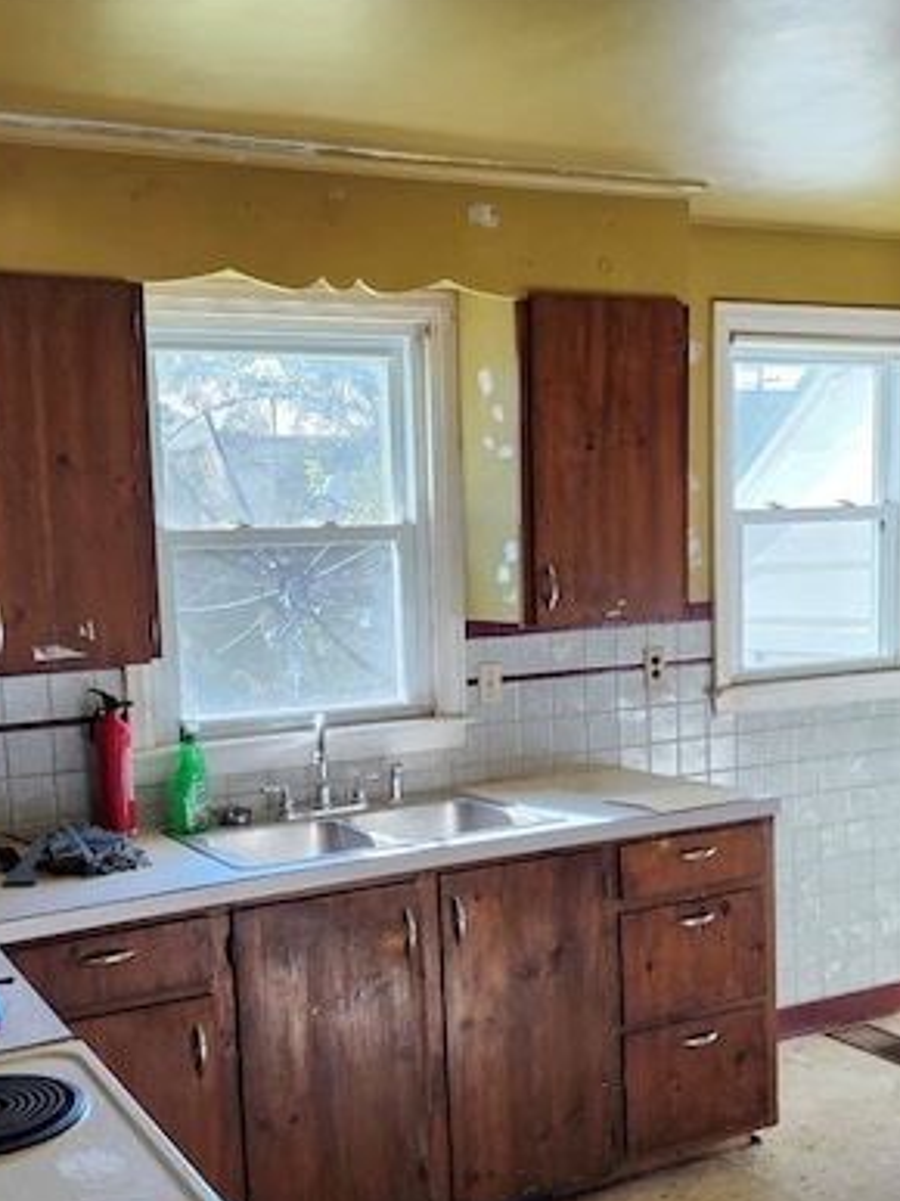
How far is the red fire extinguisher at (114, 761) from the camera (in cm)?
297.5
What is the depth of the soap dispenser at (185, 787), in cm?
304.1
